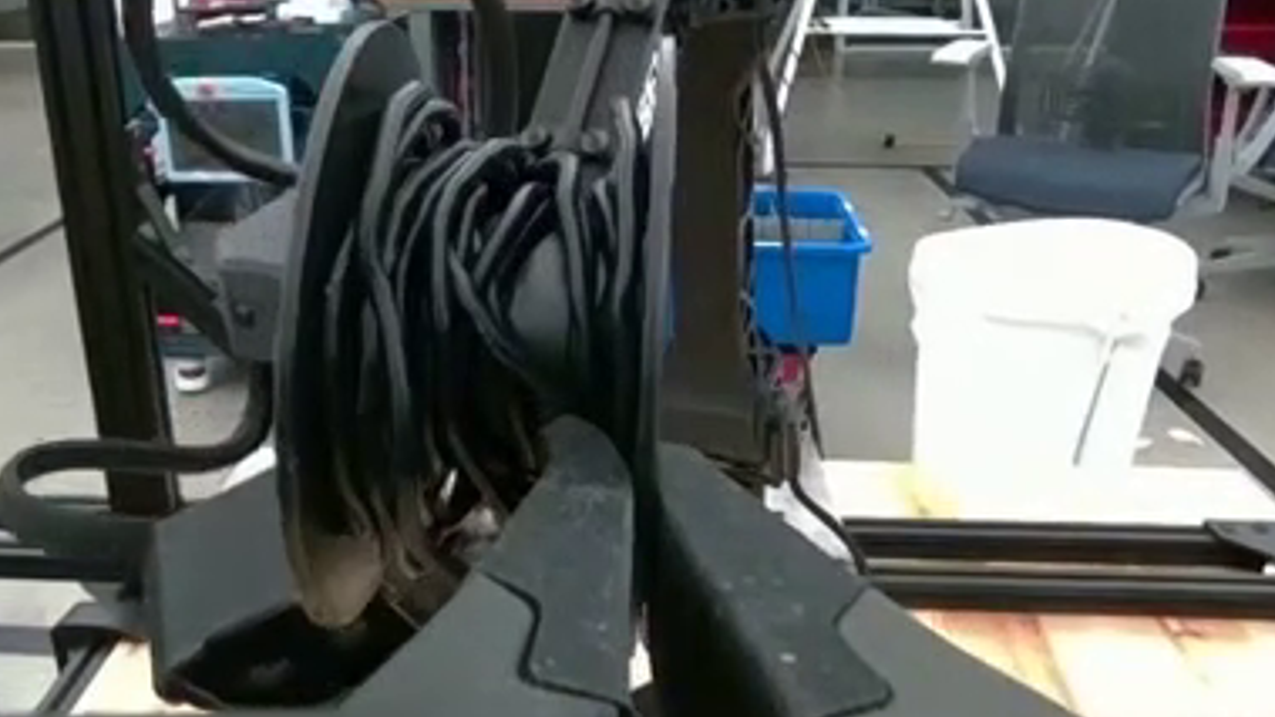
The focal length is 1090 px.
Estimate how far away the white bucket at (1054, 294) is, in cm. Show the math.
True size ≈ 37.0 cm
Edge pixels: (919, 363), (1161, 354)
Size in pixels = √((1161 - 919)² + (363 - 354)²) = 242 px
Depth = focal length · true size / size in pixels = 1090 · 37.0 / 242 = 166.7 cm
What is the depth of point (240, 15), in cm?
238.7
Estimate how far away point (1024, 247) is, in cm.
178.7
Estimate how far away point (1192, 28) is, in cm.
258.8
